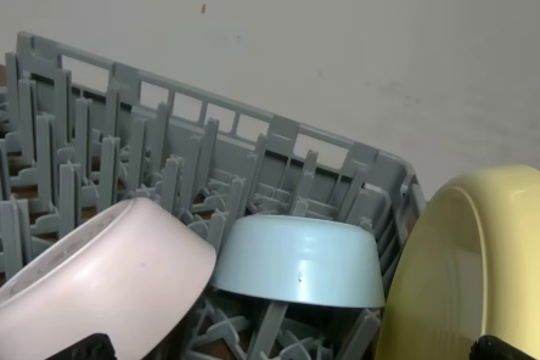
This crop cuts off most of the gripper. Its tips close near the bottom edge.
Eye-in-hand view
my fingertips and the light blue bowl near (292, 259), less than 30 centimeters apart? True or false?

true

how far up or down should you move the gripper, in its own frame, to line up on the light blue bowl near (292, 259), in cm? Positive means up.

-4.7

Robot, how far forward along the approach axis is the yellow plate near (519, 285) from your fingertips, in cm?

4.6

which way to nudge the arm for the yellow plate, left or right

right

